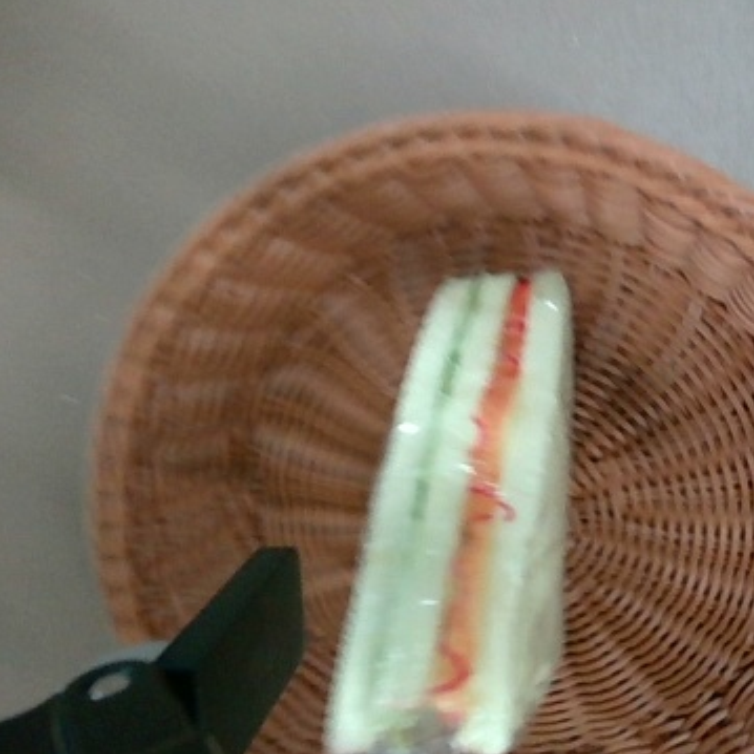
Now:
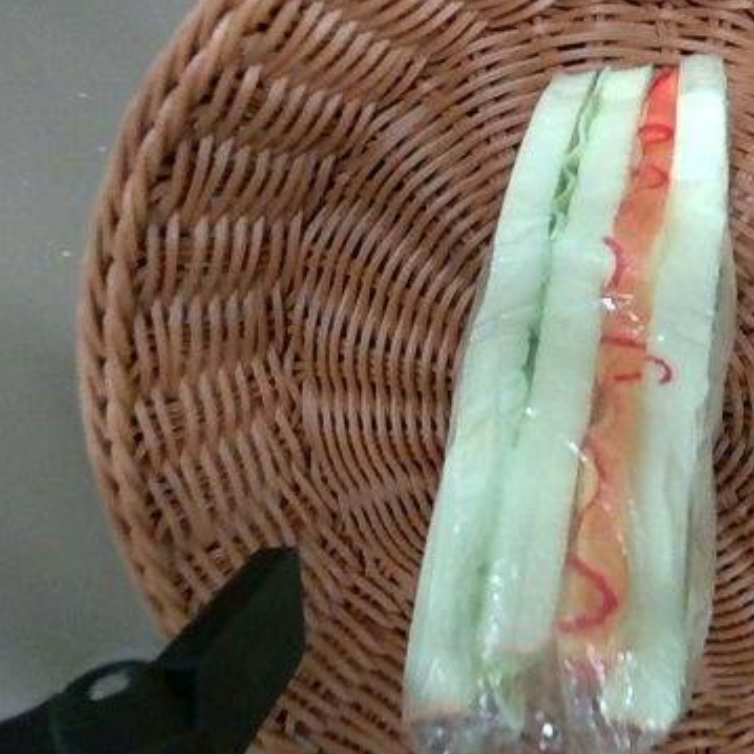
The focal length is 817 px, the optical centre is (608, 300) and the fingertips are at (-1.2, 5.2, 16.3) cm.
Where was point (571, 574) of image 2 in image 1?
[438, 656]
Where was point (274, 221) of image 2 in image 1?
[237, 380]
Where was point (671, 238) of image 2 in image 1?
[518, 416]
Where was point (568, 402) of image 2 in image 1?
[441, 537]
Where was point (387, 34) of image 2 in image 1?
[324, 248]
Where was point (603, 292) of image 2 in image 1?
[469, 459]
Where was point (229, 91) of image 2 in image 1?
[207, 298]
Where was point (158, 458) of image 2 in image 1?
[146, 567]
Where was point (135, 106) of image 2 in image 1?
[136, 312]
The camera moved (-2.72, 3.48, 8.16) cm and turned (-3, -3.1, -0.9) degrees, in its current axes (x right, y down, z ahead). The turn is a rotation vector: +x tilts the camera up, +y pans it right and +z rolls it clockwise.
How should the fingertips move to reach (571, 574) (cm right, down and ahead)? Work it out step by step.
Same point in image 1: (438, 656)
Lens distortion: small
Without the rotation = (438, 656) rotated by (3, 3.1, 0.9) degrees = (482, 601)
Shift in x = 482 − 571 = -89 px
Pixels from centre = 482 − 608 = -126 px
Depth = (focal length × move right − pixels from centre × move ahead) ÷ shift = (817 × (-2.72) − (-126) × 8.16) ÷ (-89) = (-2222.24 − (-1028.16)) ÷ (-89) = -1194.08 ÷ (-89) = 13.4 cm
Right of the camera = (x − centre x) × depth ÷ focal length = (571 − 608) × 13.4 ÷ 817 = -0.6 cm
Down from the camera = (y − centre y) × depth ÷ focal length = (574 − 300) × 13.4 ÷ 817 = 4.5 cm
Offset = (right, down, depth) − fingertips = (-0.6, 4.5, 13.4) − (-1.2, 5.2, 16.3) = (0.6, -0.7, -2.9) cm
Between the fingers? maybe
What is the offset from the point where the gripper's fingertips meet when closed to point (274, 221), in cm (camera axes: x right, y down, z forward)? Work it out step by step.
Same point in image 1: (237, 380)
Lens distortion: small
Without the rotation = (237, 380) rotated by (3, 3.1, 0.9) degrees = (289, 330)
Shift in y = 330 − 221 = 109 px
Pixels from centre = 330 − 300 = 30 px
Depth = (focal length × move down − pixels from centre × move ahead) ÷ shift = (817 × 3.48 − 30 × 8.16) ÷ 109 = (2843.16 − 244.8) ÷ 109 = 2598.36 ÷ 109 = 23.8 cm
Right of the camera = (x − centre x) × depth ÷ focal length = (274 − 608) × 23.8 ÷ 817 = -9.7 cm
Down from the camera = (y − centre y) × depth ÷ focal length = (221 − 300) × 23.8 ÷ 817 = -2.3 cm
Offset = (right, down, depth) − fingertips = (-9.7, -2.3, 23.8) − (-1.2, 5.2, 16.3) = (-8.5, -7.5, 7.5) cm
Between the fingers? no
